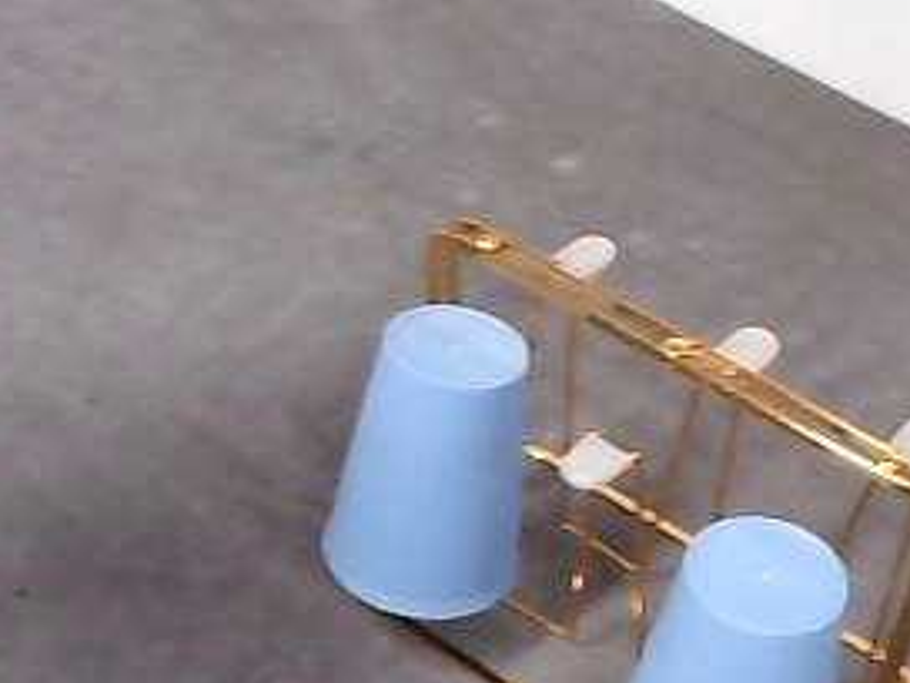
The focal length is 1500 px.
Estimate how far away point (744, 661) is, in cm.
49.4
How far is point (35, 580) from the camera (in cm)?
65.3
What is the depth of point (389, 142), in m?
0.884
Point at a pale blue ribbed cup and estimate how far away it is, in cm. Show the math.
Pixel: (426, 507)
Opposite edges: (416, 617), (434, 306)
Size in pixels = √((434 − 416)² + (617 − 306)²) = 312 px
Real size ≈ 12.1 cm
Depth = focal length × real size ÷ size in pixels = 1500 × 12.1 ÷ 312 = 58.2 cm
